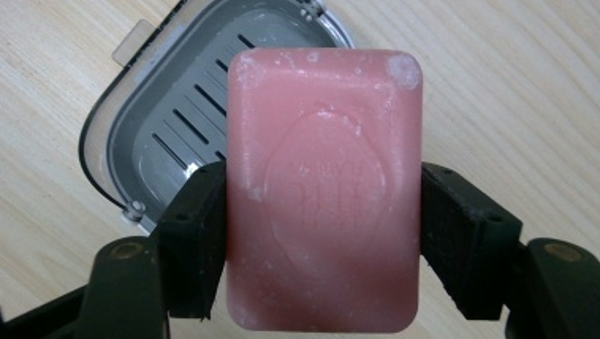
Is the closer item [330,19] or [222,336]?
[330,19]

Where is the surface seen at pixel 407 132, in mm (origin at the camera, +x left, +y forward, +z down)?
(-27, 86, -9)

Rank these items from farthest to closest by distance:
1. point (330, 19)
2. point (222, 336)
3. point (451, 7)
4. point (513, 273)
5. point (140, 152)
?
point (222, 336) → point (451, 7) → point (140, 152) → point (330, 19) → point (513, 273)

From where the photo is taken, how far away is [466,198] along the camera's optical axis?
0.256 feet

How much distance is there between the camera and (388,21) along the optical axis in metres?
0.20

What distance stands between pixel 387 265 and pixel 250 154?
0.04 m

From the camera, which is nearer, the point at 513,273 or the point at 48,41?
the point at 513,273

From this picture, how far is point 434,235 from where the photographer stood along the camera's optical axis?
8.7 cm

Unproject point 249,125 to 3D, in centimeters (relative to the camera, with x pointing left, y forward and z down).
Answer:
(1.3, 8.5, -1.1)

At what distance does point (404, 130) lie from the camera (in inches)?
3.38

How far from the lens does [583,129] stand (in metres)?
0.21

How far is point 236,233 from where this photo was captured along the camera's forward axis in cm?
8.8

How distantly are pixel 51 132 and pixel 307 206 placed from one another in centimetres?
18.7

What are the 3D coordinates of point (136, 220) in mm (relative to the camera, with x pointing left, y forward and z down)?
(76, 158, 24)

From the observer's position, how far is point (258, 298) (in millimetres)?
89

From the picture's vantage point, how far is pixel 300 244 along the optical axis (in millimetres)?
87

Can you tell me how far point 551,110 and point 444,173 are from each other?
6.52 inches

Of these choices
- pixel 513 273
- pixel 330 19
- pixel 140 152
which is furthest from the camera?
pixel 140 152

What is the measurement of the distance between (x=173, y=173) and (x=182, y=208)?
104 millimetres

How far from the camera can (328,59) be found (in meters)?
0.09

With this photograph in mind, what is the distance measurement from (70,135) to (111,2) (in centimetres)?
8.0

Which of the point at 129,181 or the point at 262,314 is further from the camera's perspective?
the point at 129,181

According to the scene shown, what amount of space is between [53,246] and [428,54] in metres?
0.25
